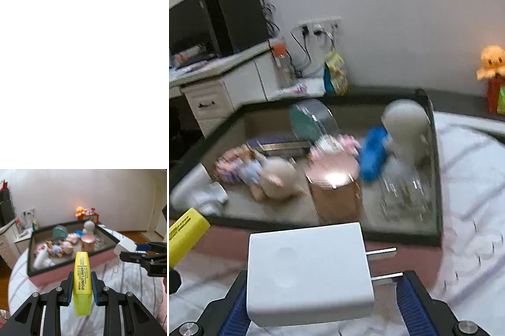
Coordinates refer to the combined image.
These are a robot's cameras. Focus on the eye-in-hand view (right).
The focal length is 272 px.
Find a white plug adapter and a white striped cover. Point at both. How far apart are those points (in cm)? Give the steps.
White plug adapter: pixel (309, 273), depth ≈ 10.1 cm
White striped cover: pixel (498, 258), depth ≈ 18.7 cm
Difference in the image plane ≈ 14.9 cm
Depth difference = 18.7 − 10.1 = 8.6 cm
Straight-line distance = √(difference in the image plane² + depth difference²) = √(14.9² + 8.6²) = 17.2 cm
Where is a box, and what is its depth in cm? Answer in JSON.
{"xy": [398, 233], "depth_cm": 16.1}
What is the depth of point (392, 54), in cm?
115.8
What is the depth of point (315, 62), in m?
1.345
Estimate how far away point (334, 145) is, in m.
0.295
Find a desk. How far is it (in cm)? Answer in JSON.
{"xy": [208, 82], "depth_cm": 105.1}
